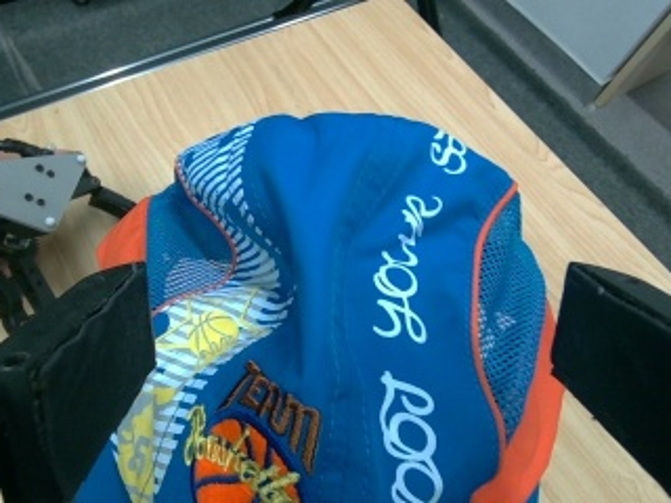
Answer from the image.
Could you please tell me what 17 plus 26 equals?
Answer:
43
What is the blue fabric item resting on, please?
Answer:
A light wooden table
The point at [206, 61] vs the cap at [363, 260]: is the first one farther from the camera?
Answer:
yes
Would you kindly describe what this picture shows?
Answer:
A blue fabric item that looks like a cap, with orange trim, mesh panels, white lettering and a basketball design, lies on a light wooden table between two black gripper jaws.
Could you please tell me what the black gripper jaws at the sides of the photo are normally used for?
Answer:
Grasping and holding objects
